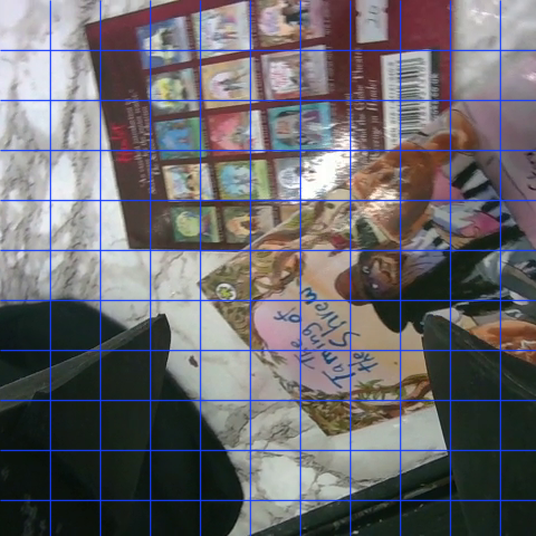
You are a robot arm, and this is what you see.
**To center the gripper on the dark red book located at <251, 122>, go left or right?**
Left

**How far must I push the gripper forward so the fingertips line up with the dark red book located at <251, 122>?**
11.5 cm

